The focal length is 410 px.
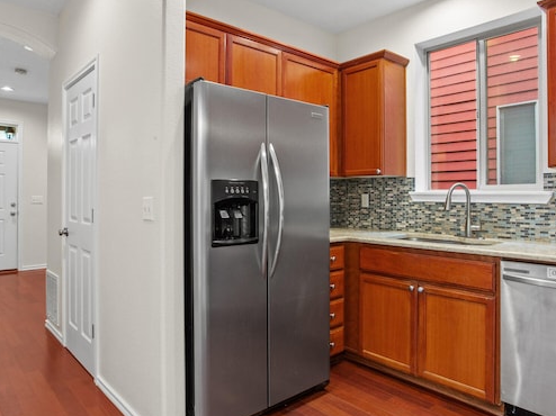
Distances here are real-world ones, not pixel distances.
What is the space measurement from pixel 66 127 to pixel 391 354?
289 centimetres

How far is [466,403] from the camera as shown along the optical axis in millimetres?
2320

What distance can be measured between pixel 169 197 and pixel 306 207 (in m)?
0.82

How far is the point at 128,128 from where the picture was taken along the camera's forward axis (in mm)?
2183

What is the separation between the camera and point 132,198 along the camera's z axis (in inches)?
84.8

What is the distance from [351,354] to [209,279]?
1503mm

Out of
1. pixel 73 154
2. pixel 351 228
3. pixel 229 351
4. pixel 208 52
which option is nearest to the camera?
pixel 229 351

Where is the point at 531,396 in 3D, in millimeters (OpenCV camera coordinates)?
(1274, 945, 2044)

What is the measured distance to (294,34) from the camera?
3.49 m

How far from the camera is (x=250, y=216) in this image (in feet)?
6.91

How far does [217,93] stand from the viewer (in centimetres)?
193

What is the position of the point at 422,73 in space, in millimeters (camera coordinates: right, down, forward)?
(1174, -1092, 3239)

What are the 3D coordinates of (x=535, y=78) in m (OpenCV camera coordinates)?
(1.75, -0.89, 2.71)

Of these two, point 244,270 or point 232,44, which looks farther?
point 232,44

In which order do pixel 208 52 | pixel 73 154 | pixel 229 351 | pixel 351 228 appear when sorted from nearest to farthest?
1. pixel 229 351
2. pixel 208 52
3. pixel 73 154
4. pixel 351 228

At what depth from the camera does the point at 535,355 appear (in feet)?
6.63

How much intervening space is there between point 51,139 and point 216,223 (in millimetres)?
2425

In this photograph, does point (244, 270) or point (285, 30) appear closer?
point (244, 270)

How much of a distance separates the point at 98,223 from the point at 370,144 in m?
2.04

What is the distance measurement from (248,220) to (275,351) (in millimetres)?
729

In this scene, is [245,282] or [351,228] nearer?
[245,282]

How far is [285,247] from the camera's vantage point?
7.37 ft

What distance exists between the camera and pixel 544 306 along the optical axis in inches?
78.1
